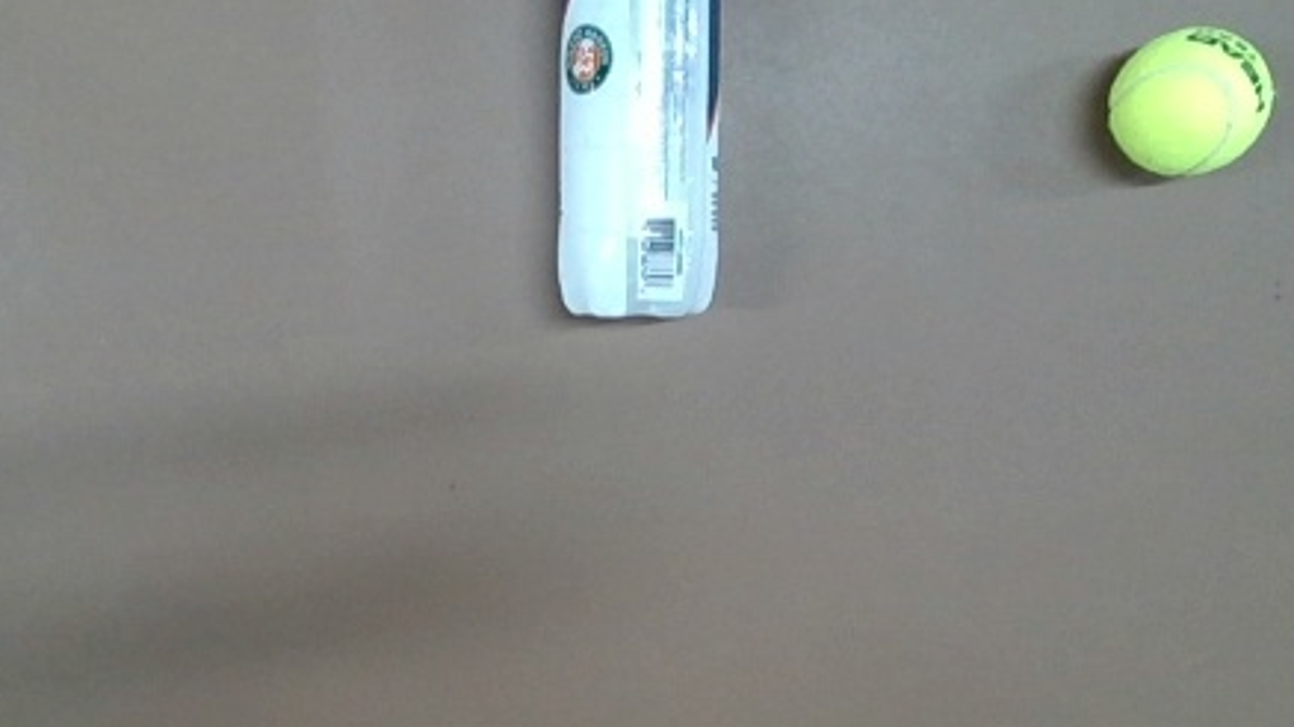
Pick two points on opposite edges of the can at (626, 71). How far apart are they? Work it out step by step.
Physical span ≈ 7.1 cm
Edges: (563, 71), (720, 73)
Apparent span = sqrt((720 - 563)^2 + (73 - 71)^2) = 157 px
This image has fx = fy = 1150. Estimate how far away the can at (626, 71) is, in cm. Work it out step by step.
Distance from the camera = focal length * physical span / apparent span = 1150 * 7.1 / 157 = 52.0 cm
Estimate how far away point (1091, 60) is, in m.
0.559
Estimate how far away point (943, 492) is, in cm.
59.9
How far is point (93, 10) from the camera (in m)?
0.573
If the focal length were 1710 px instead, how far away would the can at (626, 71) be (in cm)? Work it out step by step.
Distance from the camera = focal length * physical span / apparent span = 1710 * 7.1 / 157 = 77.3 cm
